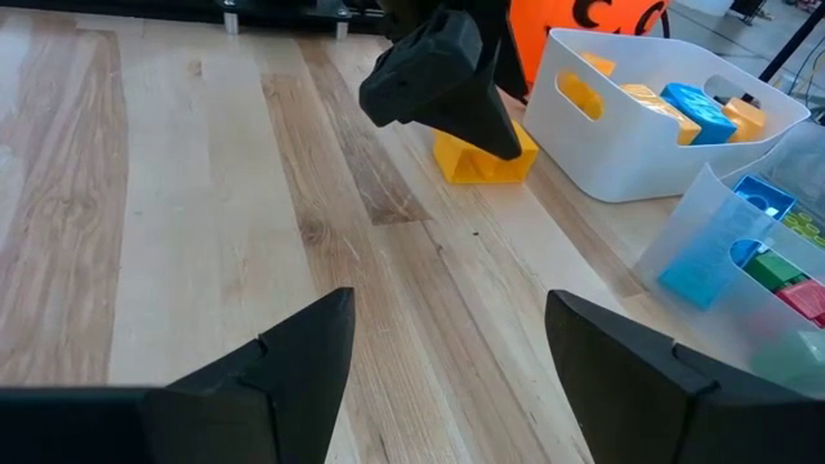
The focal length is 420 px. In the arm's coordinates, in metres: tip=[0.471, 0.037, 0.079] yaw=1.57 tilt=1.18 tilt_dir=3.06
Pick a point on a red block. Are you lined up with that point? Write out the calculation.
Red block: at (803, 295)
Going straight down, the gripper lands at: (397, 443)
Offset right in the image ≈ 0.195 m
Offset up in the image ≈ 0.064 m
Image right, in the arm's axes = (cos(yaw), sin(yaw)) = (cos(1.57), sin(1.57)) = (0.001, 1.000)
Image up, in the arm's axes = (-sin(yaw), cos(yaw)) = (-1.000, 0.001)
Move = offset right × image right + offset up × image up = 0.195 × (0.001, 1.000) + 0.064 × (-1.000, 0.001) = (-0.064, 0.195) m
Target = tip + move = (0.471, 0.037) + (-0.064, 0.195) = (0.407, 0.232) m
Distance to move = √((-0.064)² + 0.195²) = 0.205 m
Lined up (within 0.02 m)? 0.205 ≥ 0.02, so no
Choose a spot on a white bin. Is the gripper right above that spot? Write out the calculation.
White bin: at (616, 152)
Going straight down, the gripper lands at: (397, 443)
Offset right in the image ≈ 0.147 m
Offset up in the image ≈ 0.192 m
Image right, in the arm's axes = (cos(yaw), sin(yaw)) = (cos(1.57), sin(1.57)) = (0.001, 1.000)
Image up, in the arm's axes = (-sin(yaw), cos(yaw)) = (-1.000, 0.001)
Move = offset right × image right + offset up × image up = 0.147 × (0.001, 1.000) + 0.192 × (-1.000, 0.001) = (-0.192, 0.147) m
Target = tip + move = (0.471, 0.037) + (-0.192, 0.147) = (0.279, 0.184) m
Distance to move = √((-0.192)² + 0.147²) = 0.242 m
Lined up (within 0.02 m)? 0.242 ≥ 0.02, so no
